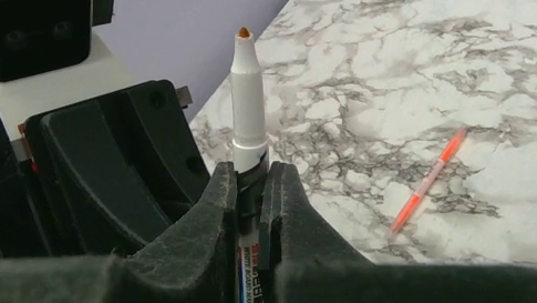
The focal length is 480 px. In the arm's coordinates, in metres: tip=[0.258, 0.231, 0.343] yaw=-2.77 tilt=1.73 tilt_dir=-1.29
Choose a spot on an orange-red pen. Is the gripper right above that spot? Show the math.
Orange-red pen: at (430, 179)
Going straight down, the gripper lands: below the picture
Gap right in the picture ≈ 0.010 m
Gap up in the picture ≈ 0.242 m
Picture right, in the arm's axes = (cos(yaw), sin(yaw)) = (cos(-2.77), sin(-2.77)) = (-0.932, -0.363)
Picture up, in the arm's axes = (-sin(yaw), cos(yaw)) = (0.363, -0.932)
Move = gap right × picture right + gap up × picture up = 0.010 × (-0.932, -0.363) + 0.242 × (0.363, -0.932) = (0.079, -0.229) m
Goal = tip + move = (0.258, 0.231) + (0.079, -0.229) = (0.337, 0.002) m
Distance to move = √(0.079² + (-0.229)²) = 0.242 m
Lined up (within 0.02 m)? 0.242 ≥ 0.02, so no
